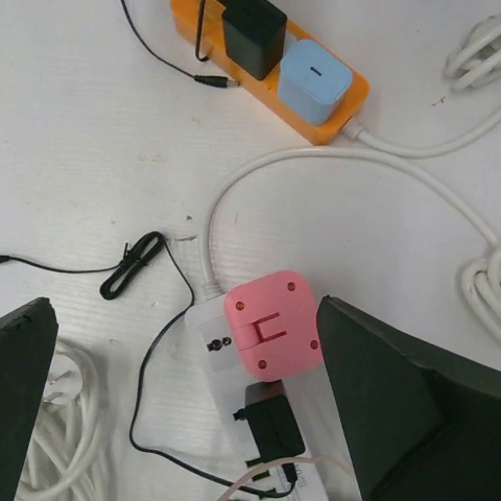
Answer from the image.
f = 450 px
Prompt: If the gripper moves 5 centimetres in the direction it points, is it still short of the white power strip @ column 214, row 350, or not?
a: Yes
b: No
Response: a

Prompt: Measure how far the pink plug @ column 271, row 324 is from the gripper's fingertips.
a: 21.9 centimetres
b: 15.2 centimetres
c: 10.5 centimetres
Response: b

Prompt: Check the distance from my fingertips to the black adapter @ column 272, row 420.
a: 31.5 centimetres
b: 13.6 centimetres
c: 47.9 centimetres
d: 20.7 centimetres
Response: b

